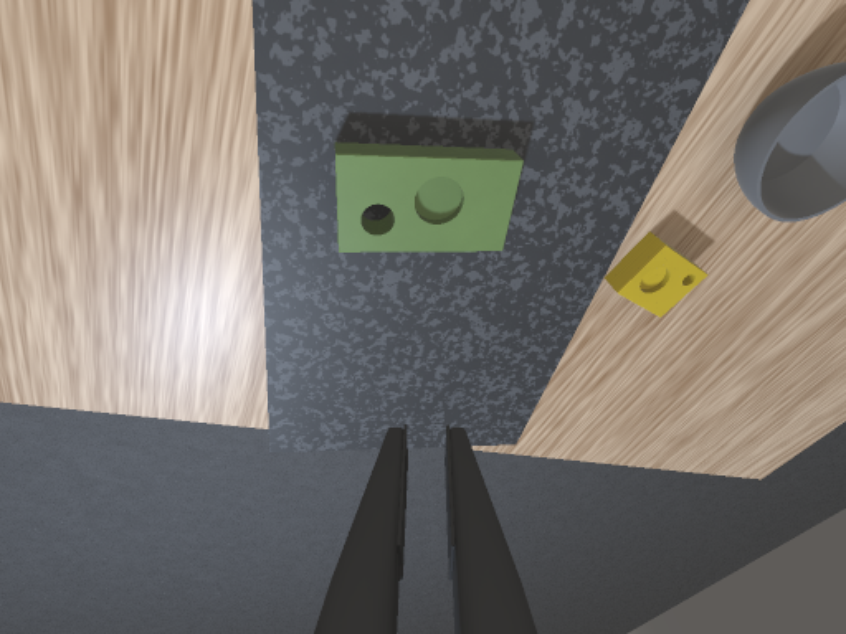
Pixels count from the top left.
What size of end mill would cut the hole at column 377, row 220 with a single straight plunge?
24mm
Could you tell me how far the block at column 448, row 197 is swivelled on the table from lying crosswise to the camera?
5 degrees
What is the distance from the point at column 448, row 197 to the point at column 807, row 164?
307mm
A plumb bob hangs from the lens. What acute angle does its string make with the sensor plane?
50 degrees
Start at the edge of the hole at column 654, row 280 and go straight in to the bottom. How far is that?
6mm
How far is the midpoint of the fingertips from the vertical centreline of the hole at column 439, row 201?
48mm
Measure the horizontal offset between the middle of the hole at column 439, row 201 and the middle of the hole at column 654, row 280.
218mm
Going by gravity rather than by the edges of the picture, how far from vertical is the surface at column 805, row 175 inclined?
28 degrees
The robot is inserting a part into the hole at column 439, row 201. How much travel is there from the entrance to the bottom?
7mm
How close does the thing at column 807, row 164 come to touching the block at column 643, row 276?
61mm
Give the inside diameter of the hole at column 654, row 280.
28mm
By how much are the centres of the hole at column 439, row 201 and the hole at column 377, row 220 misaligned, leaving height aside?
45mm
